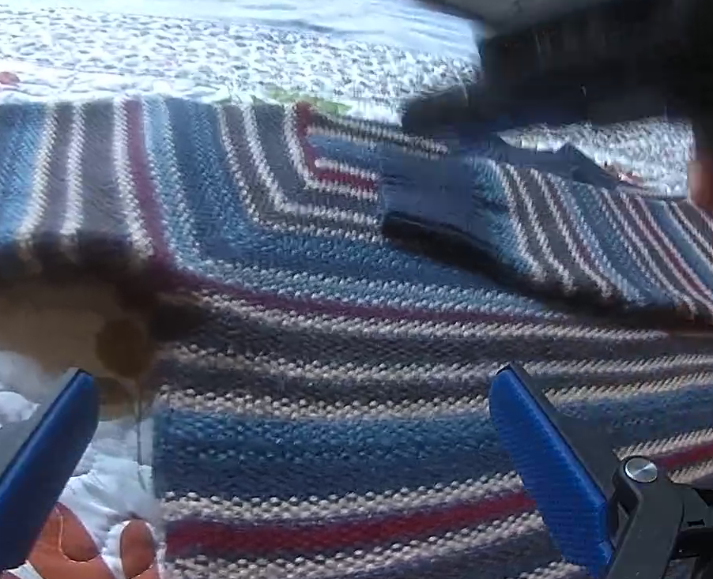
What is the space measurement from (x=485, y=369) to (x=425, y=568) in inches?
3.84

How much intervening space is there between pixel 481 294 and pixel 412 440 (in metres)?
0.096

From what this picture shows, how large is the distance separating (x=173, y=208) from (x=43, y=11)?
0.389 m

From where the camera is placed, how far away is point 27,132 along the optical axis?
0.227 meters

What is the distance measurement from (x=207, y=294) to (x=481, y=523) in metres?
0.142

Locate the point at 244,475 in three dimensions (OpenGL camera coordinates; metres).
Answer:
(-0.037, -0.065, -0.156)

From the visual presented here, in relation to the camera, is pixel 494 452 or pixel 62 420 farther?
pixel 494 452

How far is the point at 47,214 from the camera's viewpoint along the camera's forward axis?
0.178 m

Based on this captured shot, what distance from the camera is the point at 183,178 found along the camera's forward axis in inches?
9.13

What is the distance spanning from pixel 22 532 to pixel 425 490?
0.143 meters

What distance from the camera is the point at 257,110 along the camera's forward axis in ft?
1.019

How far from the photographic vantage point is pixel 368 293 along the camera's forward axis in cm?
22.7

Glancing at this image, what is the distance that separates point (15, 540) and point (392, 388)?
0.156 metres

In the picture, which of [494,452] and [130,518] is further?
[494,452]

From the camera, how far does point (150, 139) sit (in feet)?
0.800

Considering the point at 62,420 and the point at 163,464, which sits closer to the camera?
the point at 62,420

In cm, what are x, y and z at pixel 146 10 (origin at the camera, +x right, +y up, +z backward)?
(-22.9, 30.8, -43.6)

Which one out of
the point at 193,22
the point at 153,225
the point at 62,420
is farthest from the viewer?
the point at 193,22

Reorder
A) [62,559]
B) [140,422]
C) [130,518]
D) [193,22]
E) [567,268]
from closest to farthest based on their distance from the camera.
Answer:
[62,559]
[130,518]
[140,422]
[567,268]
[193,22]

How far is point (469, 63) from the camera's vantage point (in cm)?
54.9

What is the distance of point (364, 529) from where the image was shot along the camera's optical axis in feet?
0.516

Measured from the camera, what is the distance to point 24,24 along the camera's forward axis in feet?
1.119

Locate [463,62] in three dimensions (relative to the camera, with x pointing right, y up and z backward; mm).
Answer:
(139, 274, -541)
